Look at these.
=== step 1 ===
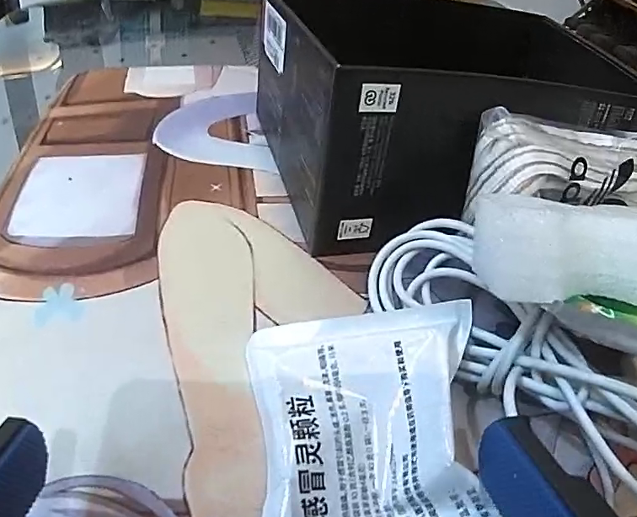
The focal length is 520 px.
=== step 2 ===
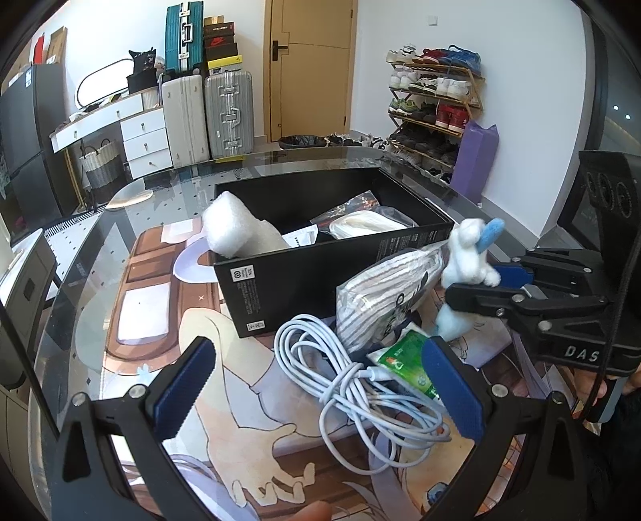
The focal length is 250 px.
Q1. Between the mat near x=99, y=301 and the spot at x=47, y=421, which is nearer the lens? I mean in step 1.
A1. That's the spot at x=47, y=421.

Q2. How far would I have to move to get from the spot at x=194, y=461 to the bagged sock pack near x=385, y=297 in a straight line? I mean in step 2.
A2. About 15.5 cm.

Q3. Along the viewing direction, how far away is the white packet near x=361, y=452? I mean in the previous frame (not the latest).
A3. About 12.7 cm.

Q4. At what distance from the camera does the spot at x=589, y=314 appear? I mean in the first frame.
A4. Its depth is about 11.2 cm.

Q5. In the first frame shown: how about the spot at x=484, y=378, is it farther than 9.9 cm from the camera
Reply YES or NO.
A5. YES

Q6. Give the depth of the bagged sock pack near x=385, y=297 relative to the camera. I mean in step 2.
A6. Approximately 13.1 cm.

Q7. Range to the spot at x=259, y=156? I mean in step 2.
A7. Depth: 51.4 cm.

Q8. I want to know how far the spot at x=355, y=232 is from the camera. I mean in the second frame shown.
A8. About 21.0 cm from the camera.

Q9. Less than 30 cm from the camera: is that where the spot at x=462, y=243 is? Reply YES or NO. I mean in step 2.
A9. YES

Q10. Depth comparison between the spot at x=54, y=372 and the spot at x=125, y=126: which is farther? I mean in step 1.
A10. That would be the spot at x=125, y=126.

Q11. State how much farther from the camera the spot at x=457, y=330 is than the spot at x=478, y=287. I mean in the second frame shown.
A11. About 2.4 cm.

